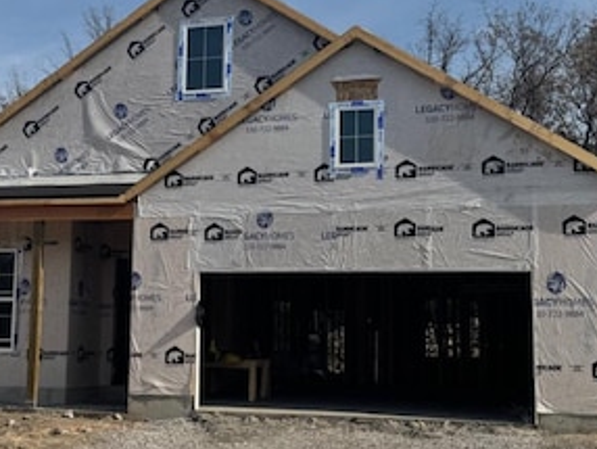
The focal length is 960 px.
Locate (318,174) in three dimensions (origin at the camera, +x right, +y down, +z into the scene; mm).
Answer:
(268, -717, 13901)

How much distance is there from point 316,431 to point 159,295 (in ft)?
10.1

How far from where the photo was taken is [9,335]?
1539 centimetres

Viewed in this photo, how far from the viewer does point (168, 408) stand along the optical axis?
1366cm

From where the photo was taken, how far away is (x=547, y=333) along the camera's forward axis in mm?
12865

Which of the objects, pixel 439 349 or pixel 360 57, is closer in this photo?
pixel 360 57

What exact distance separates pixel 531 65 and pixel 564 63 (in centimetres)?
122

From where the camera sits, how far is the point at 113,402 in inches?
609

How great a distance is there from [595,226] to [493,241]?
4.19 feet

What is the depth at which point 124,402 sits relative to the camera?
15.4 meters

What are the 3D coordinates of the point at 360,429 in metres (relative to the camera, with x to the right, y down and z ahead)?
(0.81, 2.75, 13.05)

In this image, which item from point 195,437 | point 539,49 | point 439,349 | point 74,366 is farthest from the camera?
point 539,49

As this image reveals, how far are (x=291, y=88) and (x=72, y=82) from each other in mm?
5412

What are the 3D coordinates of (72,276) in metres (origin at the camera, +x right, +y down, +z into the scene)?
(-3.66, 0.84, 15.25)

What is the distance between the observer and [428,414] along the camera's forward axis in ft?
46.2

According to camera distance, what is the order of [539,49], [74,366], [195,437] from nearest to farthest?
[195,437] < [74,366] < [539,49]

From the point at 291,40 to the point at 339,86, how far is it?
3354mm

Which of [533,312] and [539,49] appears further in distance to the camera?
[539,49]

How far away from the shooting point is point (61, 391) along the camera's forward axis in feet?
48.8

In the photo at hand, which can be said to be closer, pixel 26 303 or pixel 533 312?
pixel 533 312

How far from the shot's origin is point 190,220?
14200 mm

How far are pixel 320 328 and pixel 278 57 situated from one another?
6.51m

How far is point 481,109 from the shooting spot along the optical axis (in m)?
13.5
